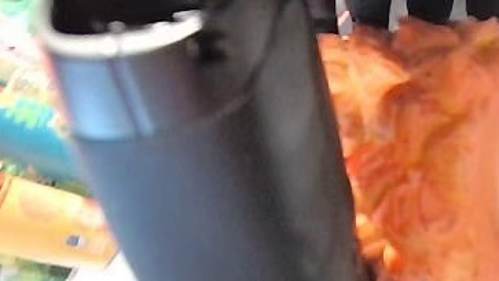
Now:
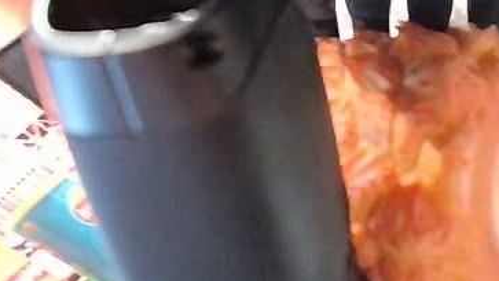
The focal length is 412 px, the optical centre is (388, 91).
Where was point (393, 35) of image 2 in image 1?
moved
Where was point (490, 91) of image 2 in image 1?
moved
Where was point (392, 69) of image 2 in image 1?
moved
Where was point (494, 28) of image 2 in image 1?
on the gripper
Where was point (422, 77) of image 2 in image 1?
moved
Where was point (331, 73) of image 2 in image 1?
moved
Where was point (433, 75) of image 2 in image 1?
moved
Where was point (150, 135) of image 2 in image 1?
on the gripper
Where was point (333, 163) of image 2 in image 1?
on the gripper
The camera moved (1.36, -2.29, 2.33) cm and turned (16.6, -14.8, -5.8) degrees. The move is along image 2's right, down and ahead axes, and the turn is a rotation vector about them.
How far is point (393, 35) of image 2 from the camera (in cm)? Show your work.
In image 1: it moved, so can't triangulate
Estimated depth ≈ 11.4 cm
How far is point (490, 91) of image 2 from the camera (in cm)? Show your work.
In image 1: it moved, so can't triangulate
Estimated depth ≈ 9.8 cm
